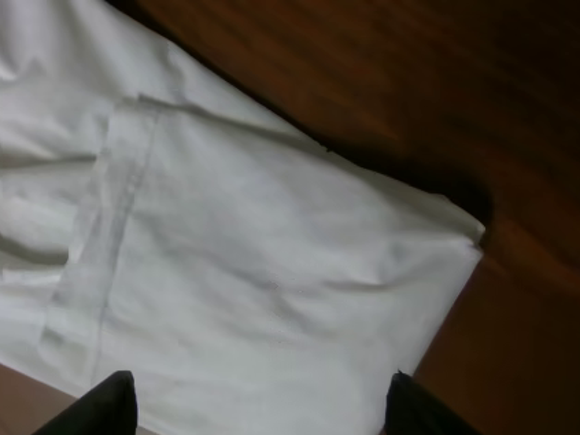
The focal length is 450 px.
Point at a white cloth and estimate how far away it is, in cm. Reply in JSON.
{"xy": [91, 218], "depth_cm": 25.1}
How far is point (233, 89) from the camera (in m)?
0.229
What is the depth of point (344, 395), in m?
0.251
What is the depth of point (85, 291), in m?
0.258
